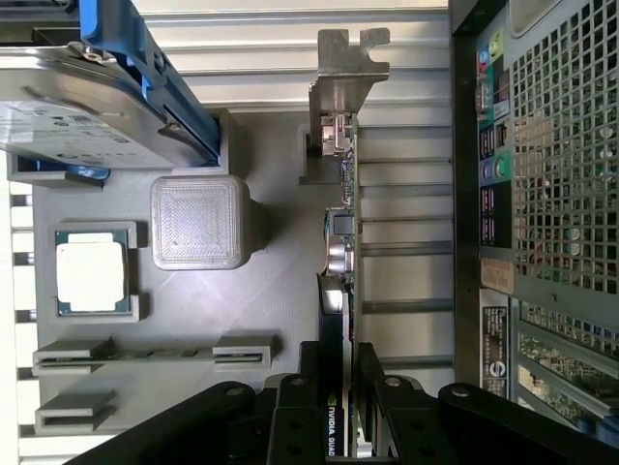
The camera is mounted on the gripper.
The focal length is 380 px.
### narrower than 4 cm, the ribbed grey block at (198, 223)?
yes

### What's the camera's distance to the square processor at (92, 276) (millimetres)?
Its depth is about 238 mm.

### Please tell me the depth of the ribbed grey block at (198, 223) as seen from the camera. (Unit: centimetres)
Approximately 11.5 cm.

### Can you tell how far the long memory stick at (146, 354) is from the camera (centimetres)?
Maybe 24.5 cm.

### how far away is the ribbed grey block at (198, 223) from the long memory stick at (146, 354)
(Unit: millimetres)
It's about 169 mm.

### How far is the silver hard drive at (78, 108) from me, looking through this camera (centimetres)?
Maybe 13.7 cm.

